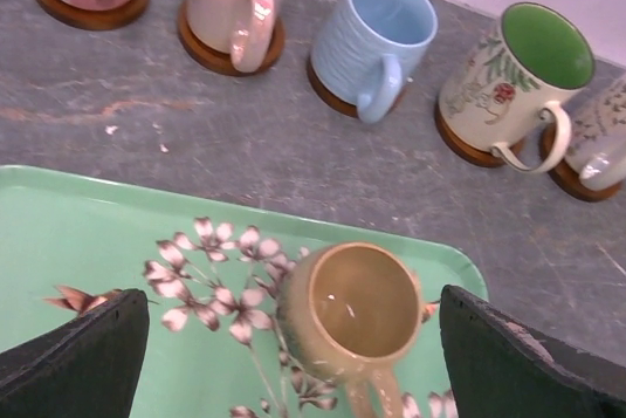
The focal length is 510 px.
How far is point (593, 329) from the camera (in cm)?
50.7
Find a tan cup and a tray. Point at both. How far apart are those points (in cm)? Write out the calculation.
Tan cup: at (350, 293), depth ≈ 40.5 cm
Tray: at (40, 228), depth ≈ 38.8 cm
Difference in the image plane ≈ 24.6 cm
Depth difference = 40.5 − 38.8 = 1.7 cm
Straight-line distance = √(difference in the image plane² + depth difference²) = √(24.6² + 1.7²) = 24.7 cm
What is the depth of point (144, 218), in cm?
41.4
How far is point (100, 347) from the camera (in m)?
0.11
